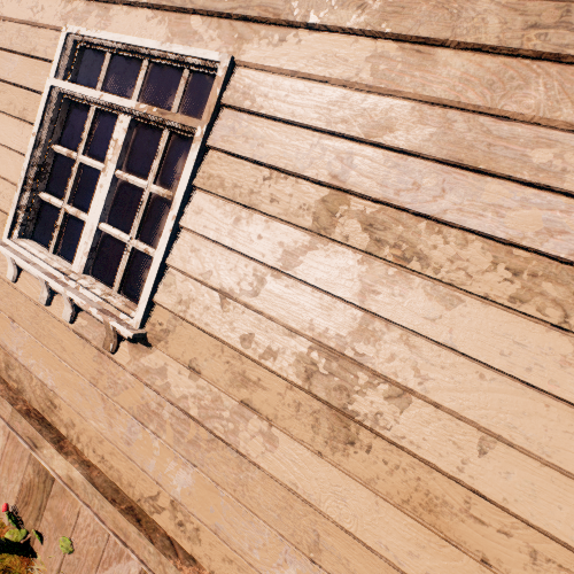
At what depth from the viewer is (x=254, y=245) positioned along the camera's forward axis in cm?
173

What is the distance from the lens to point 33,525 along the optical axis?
2.60m

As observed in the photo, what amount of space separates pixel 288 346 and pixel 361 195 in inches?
28.4

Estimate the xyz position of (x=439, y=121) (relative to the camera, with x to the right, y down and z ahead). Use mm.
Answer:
(589, -640, 1373)

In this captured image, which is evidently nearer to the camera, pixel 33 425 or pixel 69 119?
pixel 33 425

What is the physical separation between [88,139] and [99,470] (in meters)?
2.01

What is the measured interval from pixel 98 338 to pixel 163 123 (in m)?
1.27

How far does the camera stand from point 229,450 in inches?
70.0

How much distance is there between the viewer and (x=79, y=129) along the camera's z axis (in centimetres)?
261

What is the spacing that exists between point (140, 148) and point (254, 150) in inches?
133

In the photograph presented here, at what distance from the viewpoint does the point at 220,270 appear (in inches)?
71.6

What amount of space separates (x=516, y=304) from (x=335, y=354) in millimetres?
699

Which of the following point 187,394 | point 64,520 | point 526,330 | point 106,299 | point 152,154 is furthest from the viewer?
point 152,154

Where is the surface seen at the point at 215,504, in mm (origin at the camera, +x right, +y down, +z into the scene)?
(-337, 1039, 1797)

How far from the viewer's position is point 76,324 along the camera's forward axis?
2289 millimetres

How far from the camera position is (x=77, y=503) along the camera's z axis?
2413mm

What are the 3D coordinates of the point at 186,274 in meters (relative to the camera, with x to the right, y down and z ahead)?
(-0.51, -0.06, 1.92)

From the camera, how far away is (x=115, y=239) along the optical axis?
470cm

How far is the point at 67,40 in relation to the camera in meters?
2.40

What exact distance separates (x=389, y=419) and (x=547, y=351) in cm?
60

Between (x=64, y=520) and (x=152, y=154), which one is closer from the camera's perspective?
(x=64, y=520)

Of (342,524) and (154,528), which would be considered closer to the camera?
(342,524)

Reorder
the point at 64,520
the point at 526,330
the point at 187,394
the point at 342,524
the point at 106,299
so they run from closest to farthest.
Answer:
the point at 526,330
the point at 342,524
the point at 187,394
the point at 106,299
the point at 64,520
